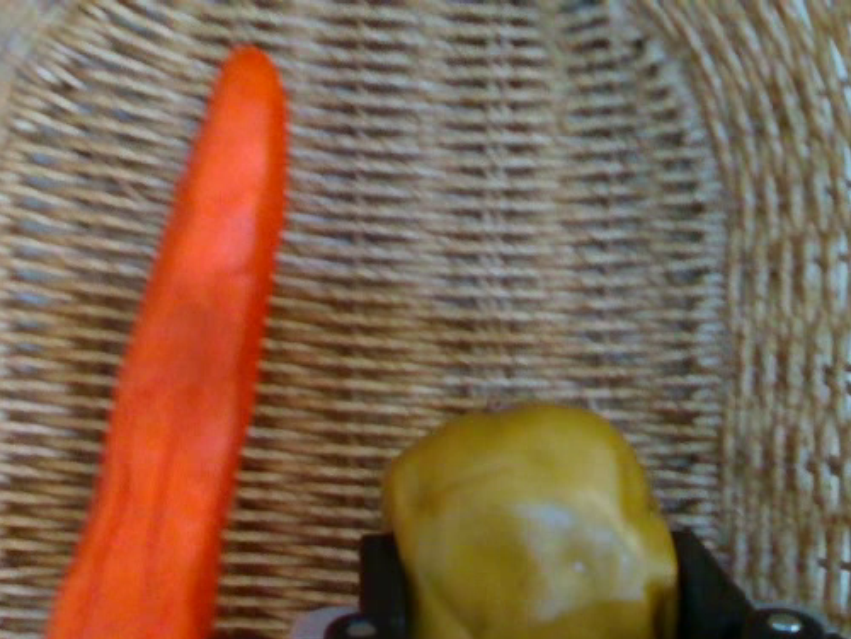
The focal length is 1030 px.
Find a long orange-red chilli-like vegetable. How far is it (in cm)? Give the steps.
Location: (176, 462)
Edge pixels: (109, 424), (237, 461)
Span in the image = sqrt((237 - 109)^2 + (461 - 424)^2) = 133 px
Actual span: about 2.8 cm
Distance = focal length * actual span / span in the image = 1030 * 2.8 / 133 = 21.7 cm
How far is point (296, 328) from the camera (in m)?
0.24
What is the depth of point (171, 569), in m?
0.21
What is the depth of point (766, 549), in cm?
22.5
